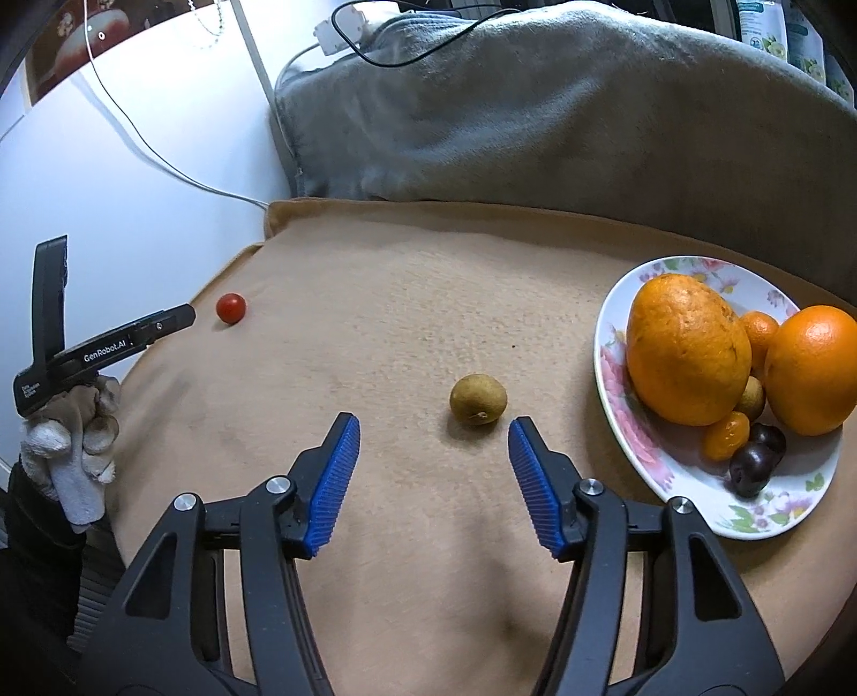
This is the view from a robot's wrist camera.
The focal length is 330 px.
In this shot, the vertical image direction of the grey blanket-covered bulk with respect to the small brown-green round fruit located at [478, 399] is up.
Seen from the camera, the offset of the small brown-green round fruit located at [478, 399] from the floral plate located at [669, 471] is 79 mm to the left, 28 mm up and 50 mm forward.
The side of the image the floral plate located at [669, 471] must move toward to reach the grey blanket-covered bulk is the left.
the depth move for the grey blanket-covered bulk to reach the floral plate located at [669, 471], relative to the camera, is closer
